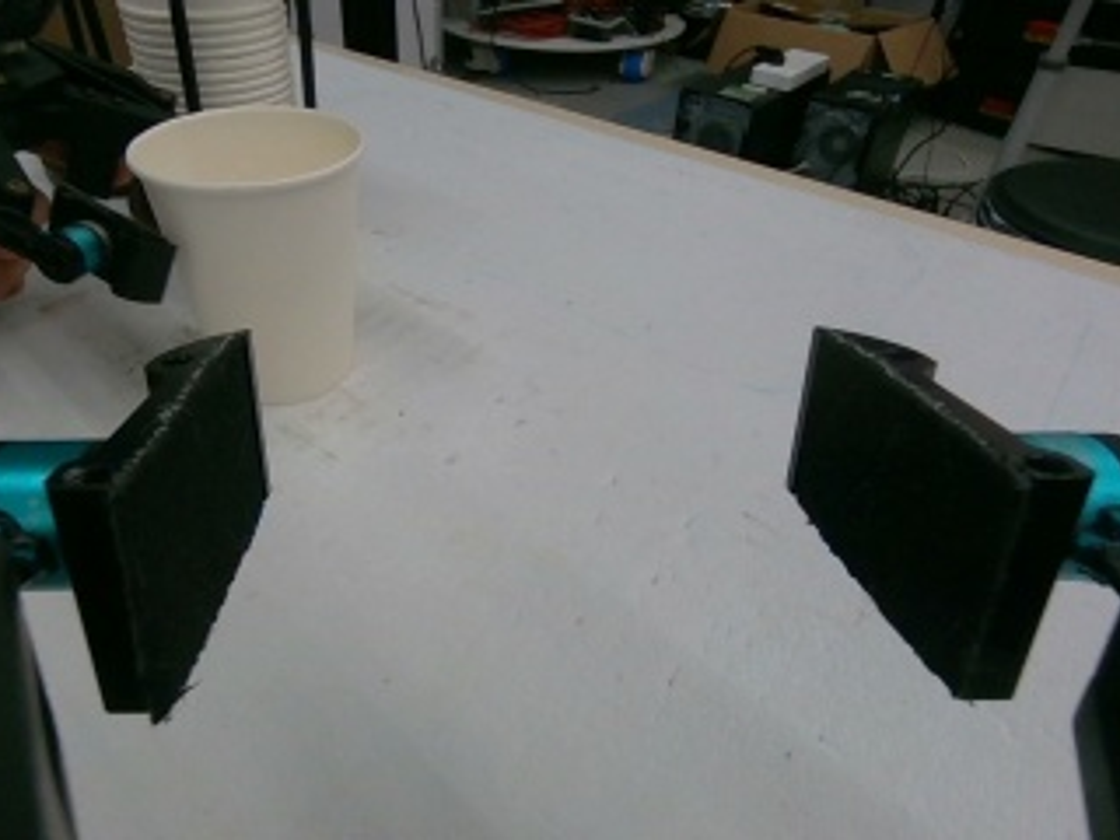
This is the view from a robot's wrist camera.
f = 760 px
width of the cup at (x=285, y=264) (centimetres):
6
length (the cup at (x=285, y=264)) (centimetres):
10
